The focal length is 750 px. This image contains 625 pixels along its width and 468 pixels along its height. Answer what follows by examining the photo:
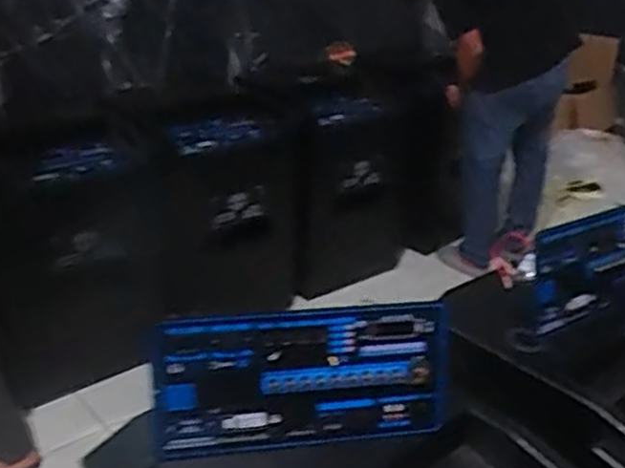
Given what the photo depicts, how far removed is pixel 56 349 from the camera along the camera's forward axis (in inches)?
79.25

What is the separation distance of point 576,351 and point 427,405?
1.232 feet

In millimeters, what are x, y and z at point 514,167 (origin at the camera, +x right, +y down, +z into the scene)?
(760, -250, 2811)

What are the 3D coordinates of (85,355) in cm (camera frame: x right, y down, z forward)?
(-64.2, 34.5, 210.4)

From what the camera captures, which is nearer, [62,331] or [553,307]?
[553,307]

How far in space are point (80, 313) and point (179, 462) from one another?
3.975 feet

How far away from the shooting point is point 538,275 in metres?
1.178

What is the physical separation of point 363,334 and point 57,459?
1251mm

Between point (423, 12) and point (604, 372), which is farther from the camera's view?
point (423, 12)

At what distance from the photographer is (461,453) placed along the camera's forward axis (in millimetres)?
1033

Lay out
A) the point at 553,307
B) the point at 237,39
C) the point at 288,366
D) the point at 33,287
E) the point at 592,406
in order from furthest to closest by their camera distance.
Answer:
the point at 237,39 > the point at 33,287 > the point at 553,307 > the point at 592,406 > the point at 288,366

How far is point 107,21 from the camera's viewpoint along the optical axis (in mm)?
2268

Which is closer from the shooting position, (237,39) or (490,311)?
(490,311)

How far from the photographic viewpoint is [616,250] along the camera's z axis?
125.7 centimetres

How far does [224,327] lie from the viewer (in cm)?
89.3

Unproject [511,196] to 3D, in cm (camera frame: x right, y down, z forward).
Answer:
(76.3, -14.5, 286.4)

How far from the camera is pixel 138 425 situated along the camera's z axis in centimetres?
96.3

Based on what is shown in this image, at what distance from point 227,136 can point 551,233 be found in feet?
4.323

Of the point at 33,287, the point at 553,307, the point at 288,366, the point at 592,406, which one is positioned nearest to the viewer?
the point at 288,366

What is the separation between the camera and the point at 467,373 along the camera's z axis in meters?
1.166

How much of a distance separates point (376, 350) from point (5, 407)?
4.929 feet

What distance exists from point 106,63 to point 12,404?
1.025m

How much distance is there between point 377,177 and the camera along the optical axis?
2.676m
